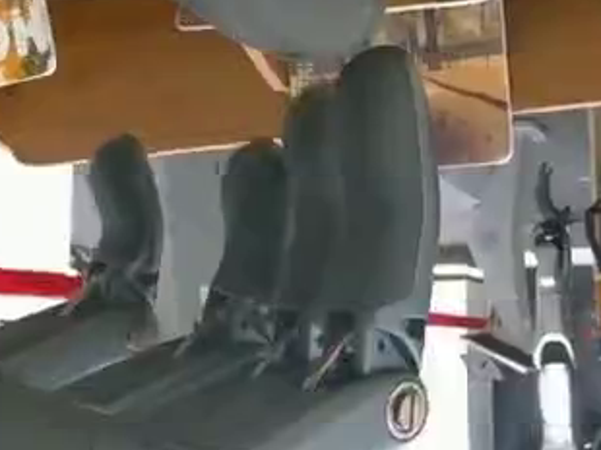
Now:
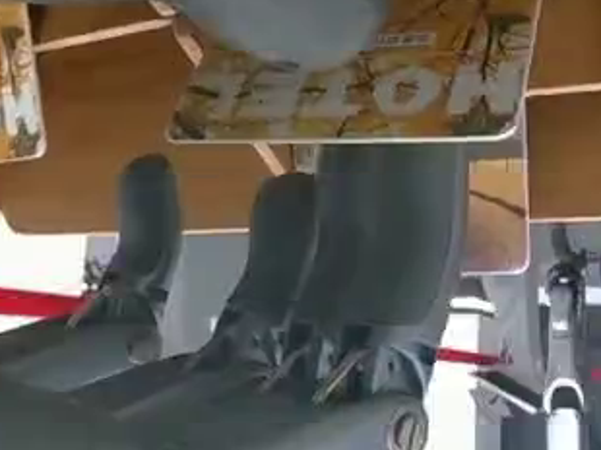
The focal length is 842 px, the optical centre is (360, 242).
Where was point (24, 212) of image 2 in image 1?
[29, 144]
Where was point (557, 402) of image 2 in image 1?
[547, 357]
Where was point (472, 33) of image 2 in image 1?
out of view
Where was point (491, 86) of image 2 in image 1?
out of view
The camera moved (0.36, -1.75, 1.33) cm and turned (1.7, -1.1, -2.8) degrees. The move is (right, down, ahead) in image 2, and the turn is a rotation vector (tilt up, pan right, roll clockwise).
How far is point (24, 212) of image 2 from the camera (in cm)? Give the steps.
In image 1: (29, 144)
Lens distortion: small
Corrected for the turn = (29, 144) rotated by (-1.7, 1.1, 2.8) degrees = (53, 154)
Parallax in y = 154 - 212 = -58 px
Pixels from centre = 154 - 242 = -88 px
Depth = (focal length × move down - pixels from centre × move ahead) / parallax = (842 × (-1.75) - (-88) × 1.33) / (-58) = (-1473.5 - (-117.04)) / (-58) = -1356.46 / (-58) = 23.4 cm
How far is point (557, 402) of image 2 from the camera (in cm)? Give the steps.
In image 1: (547, 357)
Lens distortion: small
Corrected for the turn = (547, 357) rotated by (-1.7, 1.1, 2.8) degrees = (558, 393)
Parallax in y = 393 - 402 = -9 px, too small to triangulate
Depth ≈ 200.9 cm
